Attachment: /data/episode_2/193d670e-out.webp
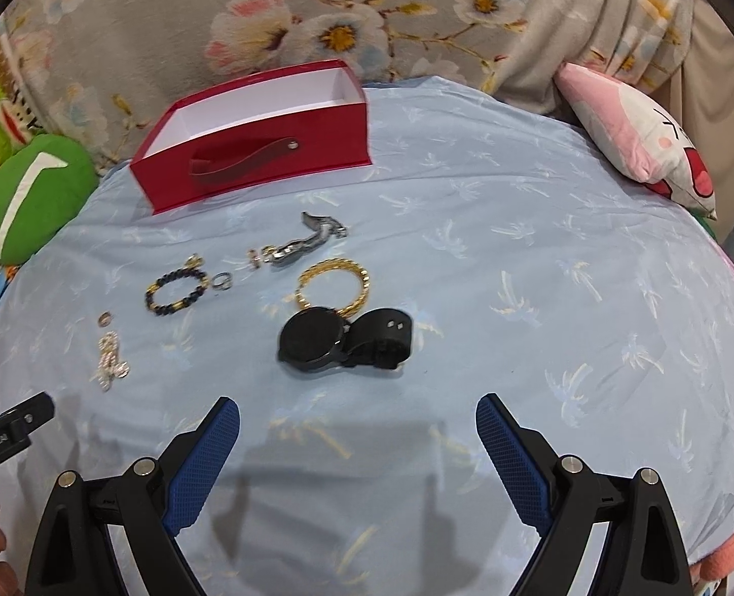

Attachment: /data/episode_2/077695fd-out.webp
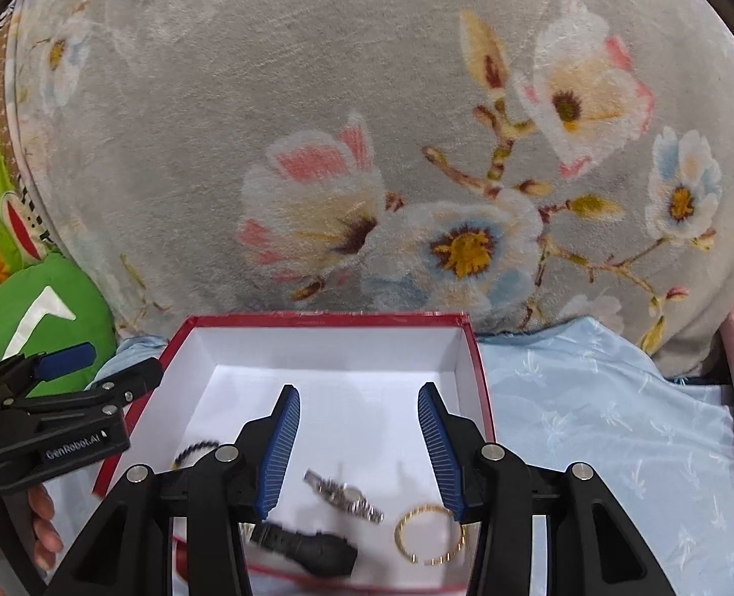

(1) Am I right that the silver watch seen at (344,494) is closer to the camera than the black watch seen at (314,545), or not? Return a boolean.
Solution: False
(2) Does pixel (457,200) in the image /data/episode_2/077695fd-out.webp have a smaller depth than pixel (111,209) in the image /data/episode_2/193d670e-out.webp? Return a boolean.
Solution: True
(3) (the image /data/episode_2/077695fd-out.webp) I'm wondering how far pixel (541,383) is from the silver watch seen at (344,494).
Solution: ~0.252 meters
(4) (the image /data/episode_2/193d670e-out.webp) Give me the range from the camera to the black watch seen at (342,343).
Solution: ~0.193 meters
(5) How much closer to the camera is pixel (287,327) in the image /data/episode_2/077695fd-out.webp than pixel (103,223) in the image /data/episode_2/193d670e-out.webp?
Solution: 0.051 meters
